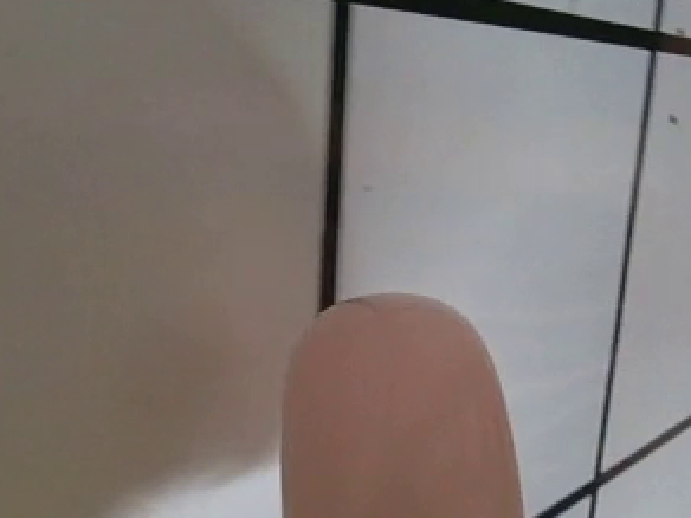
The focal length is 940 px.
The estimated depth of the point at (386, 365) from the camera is 7.5 cm.
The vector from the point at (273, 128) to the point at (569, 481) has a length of 12.4 cm.
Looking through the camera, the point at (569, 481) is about 20.3 cm away.
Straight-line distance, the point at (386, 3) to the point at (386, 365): 6.8 cm.
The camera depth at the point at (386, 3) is 12.8 cm.
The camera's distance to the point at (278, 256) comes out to 12.0 cm.
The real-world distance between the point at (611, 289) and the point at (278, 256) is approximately 10.5 cm.
